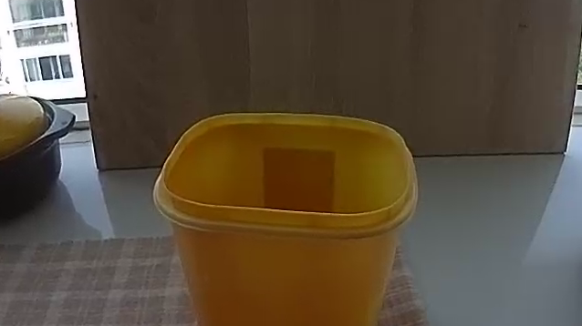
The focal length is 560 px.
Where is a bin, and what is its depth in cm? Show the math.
Location: (286, 245)
Endpoints: (173, 235), (395, 250)
Apparent span = √((395 - 173)² + (250 - 235)²) = 223 px
Physical span ≈ 12.2 cm
Depth = focal length · physical span / apparent span = 560 · 12.2 / 223 = 30.6 cm
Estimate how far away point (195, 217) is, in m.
0.292
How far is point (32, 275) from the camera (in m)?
0.463
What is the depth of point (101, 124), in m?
0.582
